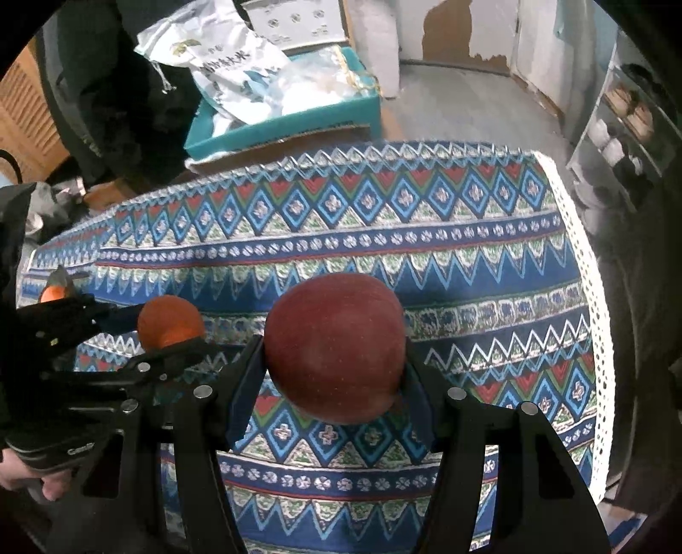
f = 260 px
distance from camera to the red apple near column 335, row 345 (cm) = 8.8
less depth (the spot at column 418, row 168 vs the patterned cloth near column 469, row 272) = patterned cloth near column 469, row 272
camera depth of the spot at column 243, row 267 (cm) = 24.7
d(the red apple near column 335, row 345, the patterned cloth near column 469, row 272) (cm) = 16.8
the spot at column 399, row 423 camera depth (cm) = 17.0
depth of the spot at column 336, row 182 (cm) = 25.1
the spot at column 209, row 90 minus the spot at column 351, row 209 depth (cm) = 12.7
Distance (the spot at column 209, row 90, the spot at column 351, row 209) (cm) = 40.6
